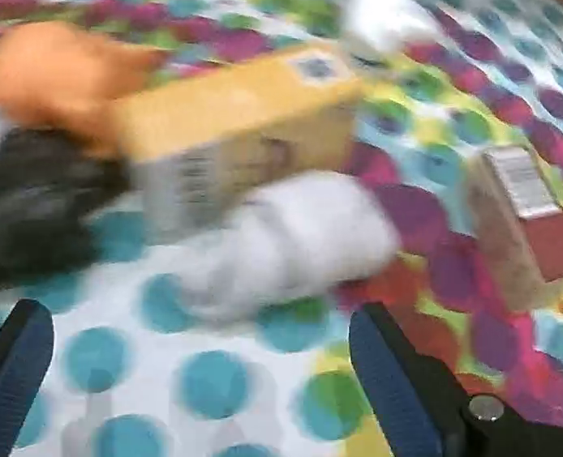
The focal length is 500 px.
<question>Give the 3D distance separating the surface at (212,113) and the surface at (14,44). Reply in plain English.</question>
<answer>As the crow flies, the surface at (212,113) to the surface at (14,44) is 10.1 cm.</answer>
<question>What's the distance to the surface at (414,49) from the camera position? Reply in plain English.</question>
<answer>The surface at (414,49) appears at a camera distance of 26.3 cm.</answer>
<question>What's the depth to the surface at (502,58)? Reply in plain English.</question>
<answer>In this image, the depth of the surface at (502,58) is roughly 27.0 cm.</answer>
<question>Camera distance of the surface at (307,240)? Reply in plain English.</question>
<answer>In this image, the depth of the surface at (307,240) is roughly 15.0 cm.</answer>
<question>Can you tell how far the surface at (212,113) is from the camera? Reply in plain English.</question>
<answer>The surface at (212,113) appears at a camera distance of 15.4 cm.</answer>
